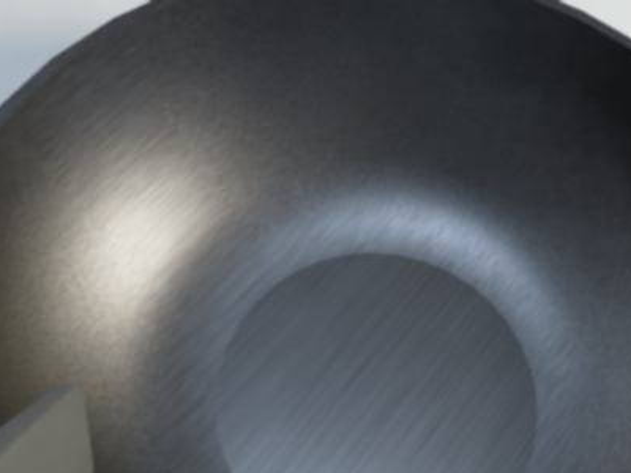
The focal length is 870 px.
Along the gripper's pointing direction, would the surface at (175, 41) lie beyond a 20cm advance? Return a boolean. false
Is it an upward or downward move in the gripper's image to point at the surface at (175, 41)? up
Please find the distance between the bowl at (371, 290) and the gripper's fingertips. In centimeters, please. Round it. 8
